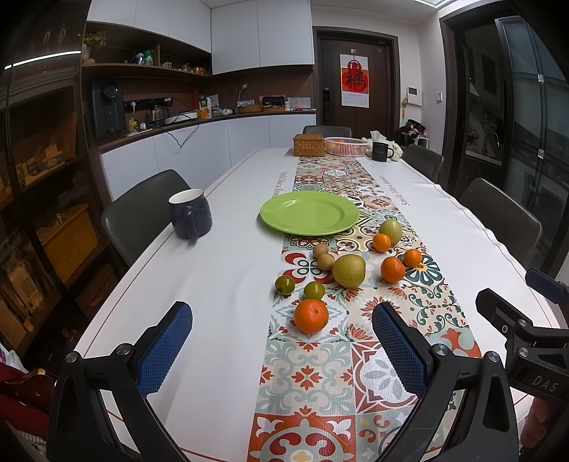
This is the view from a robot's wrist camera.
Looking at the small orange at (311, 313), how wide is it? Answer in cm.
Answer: approximately 4.0 centimetres
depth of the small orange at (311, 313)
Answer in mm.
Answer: approximately 235 millimetres
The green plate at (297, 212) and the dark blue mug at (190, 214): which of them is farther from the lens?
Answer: the green plate
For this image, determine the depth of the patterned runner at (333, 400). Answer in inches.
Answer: approximately 6.9 inches
